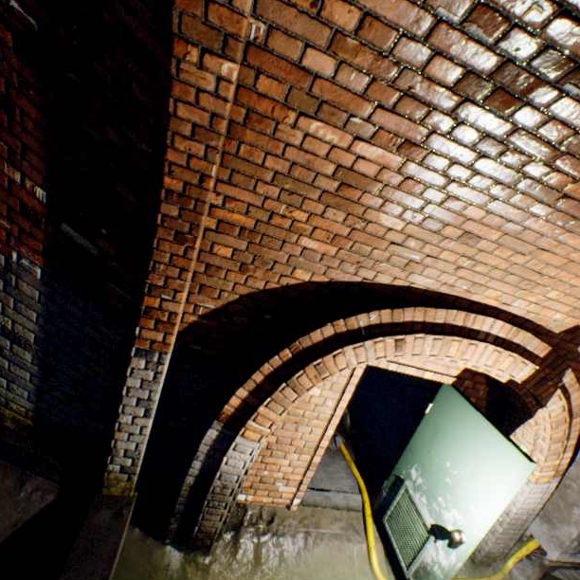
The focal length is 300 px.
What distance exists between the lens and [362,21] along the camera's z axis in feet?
3.68

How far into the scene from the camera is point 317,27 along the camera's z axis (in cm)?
116

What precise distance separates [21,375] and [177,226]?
1907 millimetres

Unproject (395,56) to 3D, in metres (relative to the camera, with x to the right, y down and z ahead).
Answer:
(0.42, -0.93, 1.21)

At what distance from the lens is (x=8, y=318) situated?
7.37 ft

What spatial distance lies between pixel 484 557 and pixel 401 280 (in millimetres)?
3950

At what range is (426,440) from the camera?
3.44m

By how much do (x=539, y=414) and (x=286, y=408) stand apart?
8.89ft

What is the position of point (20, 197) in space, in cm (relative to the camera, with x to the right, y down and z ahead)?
(-178, -61, 196)

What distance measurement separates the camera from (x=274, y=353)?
241 cm

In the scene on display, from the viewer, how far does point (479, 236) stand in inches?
82.2

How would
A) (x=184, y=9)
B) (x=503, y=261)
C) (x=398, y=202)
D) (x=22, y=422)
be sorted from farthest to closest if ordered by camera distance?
(x=22, y=422) → (x=503, y=261) → (x=398, y=202) → (x=184, y=9)

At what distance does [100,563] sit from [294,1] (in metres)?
3.60

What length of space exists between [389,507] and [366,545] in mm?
489

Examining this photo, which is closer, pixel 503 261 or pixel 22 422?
pixel 503 261

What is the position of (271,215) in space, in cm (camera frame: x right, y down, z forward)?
(-12, -50, 202)

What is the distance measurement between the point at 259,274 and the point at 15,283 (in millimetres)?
1763

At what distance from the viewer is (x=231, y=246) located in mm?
2177

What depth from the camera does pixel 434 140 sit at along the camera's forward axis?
1535 millimetres

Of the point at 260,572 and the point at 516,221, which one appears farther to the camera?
the point at 260,572

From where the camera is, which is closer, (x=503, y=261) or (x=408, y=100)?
(x=408, y=100)

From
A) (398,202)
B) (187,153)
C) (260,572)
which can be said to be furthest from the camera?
(260,572)

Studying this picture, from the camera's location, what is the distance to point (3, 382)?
95.0 inches
